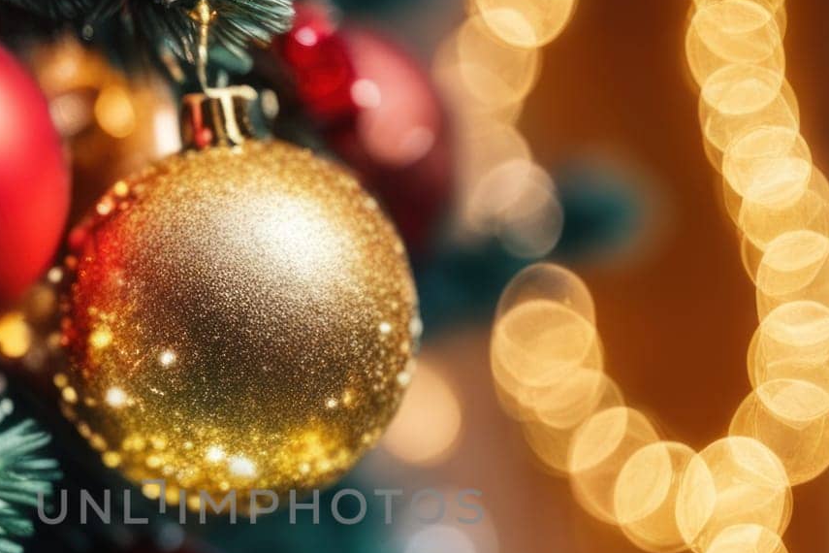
What's the depth of pixel (165,413) in this frame? In cm, please.
The camera is 34.6 cm from pixel (165,413).
Please report the distance between the lens and the gold glitter ornament ball @ (234,314). In cm, please.
The gold glitter ornament ball @ (234,314) sits about 33.9 cm away.
So how far is pixel (257,471) from the gold glitter ornament ball @ (234,314)? In cm, please.
Roughly 3.0 cm in a straight line.
Please report the distance between the lens and pixel (257,471). In cm, please.
I'd say 35.2 cm.
Any idea how far pixel (165,413) is from pixel (364,295)? In cm, please.
I get 4.0 cm.
What distance is pixel (104,344) from the camera at? In cm, please.
The depth is 34.8 cm.
